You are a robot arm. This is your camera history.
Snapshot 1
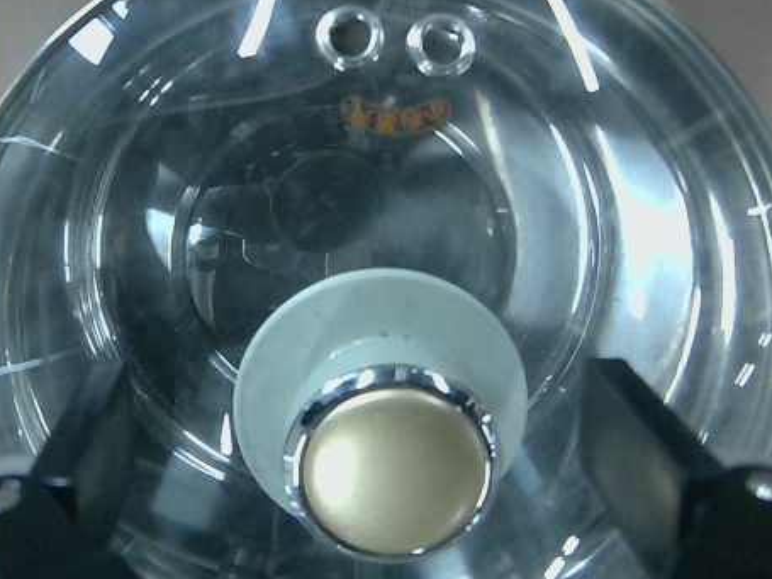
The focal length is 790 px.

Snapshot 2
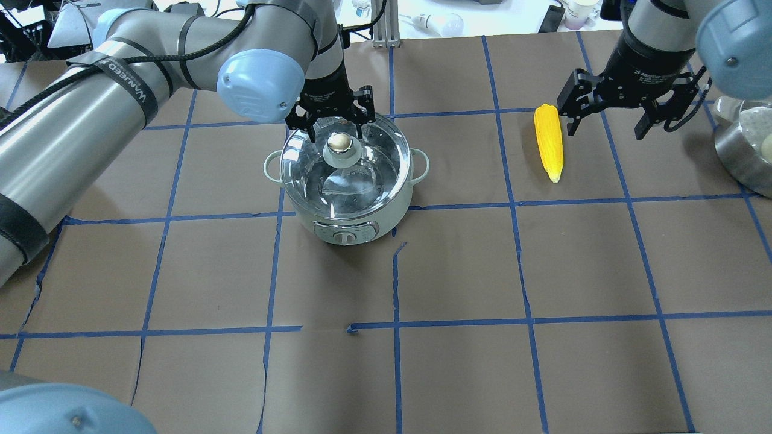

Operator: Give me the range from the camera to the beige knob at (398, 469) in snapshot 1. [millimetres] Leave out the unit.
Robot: 155
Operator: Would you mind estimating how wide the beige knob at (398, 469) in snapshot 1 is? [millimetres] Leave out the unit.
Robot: 38
